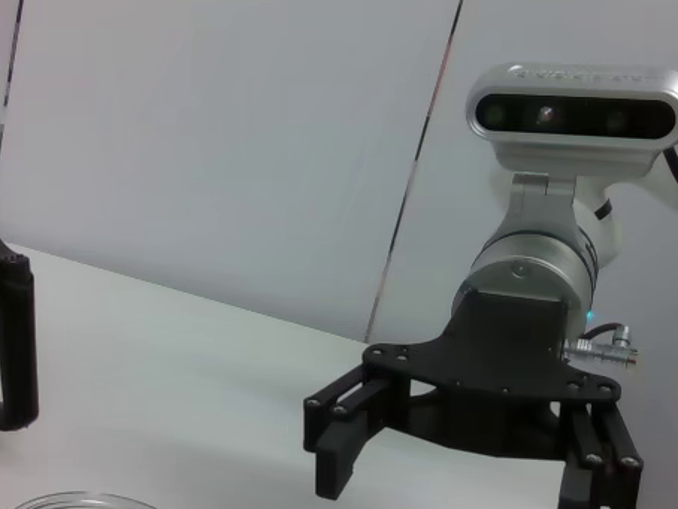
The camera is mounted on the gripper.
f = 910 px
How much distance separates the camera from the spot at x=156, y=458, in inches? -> 20.2
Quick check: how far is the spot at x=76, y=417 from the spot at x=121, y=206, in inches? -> 14.9
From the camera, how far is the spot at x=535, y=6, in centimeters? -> 82.4
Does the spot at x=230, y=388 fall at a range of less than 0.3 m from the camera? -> nope
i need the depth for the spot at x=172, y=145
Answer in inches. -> 34.3
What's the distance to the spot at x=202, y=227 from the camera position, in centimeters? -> 88.2
